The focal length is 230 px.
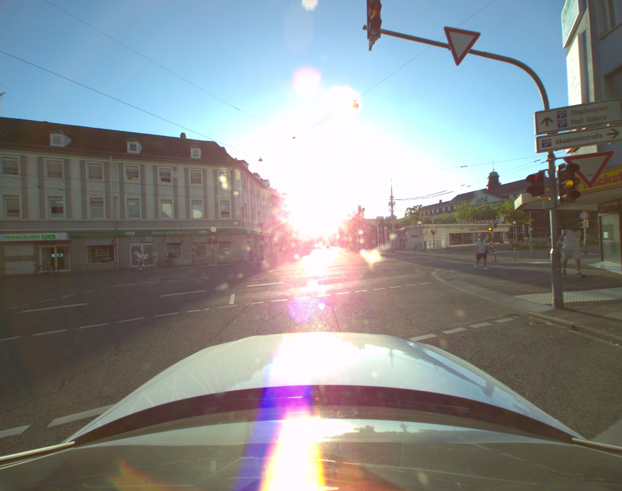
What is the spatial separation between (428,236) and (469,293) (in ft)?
110

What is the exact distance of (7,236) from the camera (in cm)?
1970

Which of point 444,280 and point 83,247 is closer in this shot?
point 444,280

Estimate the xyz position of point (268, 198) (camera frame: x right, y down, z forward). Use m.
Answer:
(-8.24, -7.80, 40.50)

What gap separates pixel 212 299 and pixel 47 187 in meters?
26.5

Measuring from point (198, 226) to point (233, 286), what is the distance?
19.2 metres

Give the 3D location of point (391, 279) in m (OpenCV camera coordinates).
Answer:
(3.23, 1.47, 9.82)

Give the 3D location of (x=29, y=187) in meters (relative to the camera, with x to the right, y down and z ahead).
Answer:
(-25.58, -5.01, 20.86)

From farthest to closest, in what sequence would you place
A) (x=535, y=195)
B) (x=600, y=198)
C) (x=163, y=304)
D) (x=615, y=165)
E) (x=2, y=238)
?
(x=2, y=238) > (x=600, y=198) > (x=615, y=165) > (x=163, y=304) > (x=535, y=195)

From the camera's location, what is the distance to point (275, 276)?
12.0 metres

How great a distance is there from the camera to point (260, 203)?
117 ft

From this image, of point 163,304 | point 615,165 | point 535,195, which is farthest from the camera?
point 615,165

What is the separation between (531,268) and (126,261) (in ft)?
102

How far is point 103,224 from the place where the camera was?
22.7 metres

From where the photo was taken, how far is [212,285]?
9654mm

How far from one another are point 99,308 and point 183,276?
23.1 feet

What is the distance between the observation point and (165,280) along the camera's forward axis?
1229cm

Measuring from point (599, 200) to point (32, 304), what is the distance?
71.9 ft

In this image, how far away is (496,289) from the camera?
7.07 m

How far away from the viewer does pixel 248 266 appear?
62.5 feet

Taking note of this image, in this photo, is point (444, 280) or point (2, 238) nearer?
point (444, 280)

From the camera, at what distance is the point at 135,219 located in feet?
77.2

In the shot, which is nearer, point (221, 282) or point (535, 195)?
point (535, 195)
